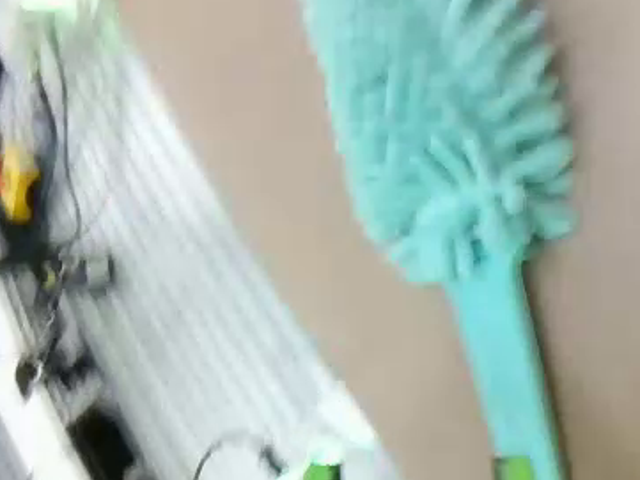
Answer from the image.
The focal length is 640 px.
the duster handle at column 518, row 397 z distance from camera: 26.3cm
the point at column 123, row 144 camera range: 76.3cm
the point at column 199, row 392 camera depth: 68.9cm
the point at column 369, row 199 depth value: 28.9cm
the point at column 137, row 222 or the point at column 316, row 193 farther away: the point at column 137, row 222
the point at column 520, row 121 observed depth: 25.2cm
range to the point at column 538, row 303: 27.0cm
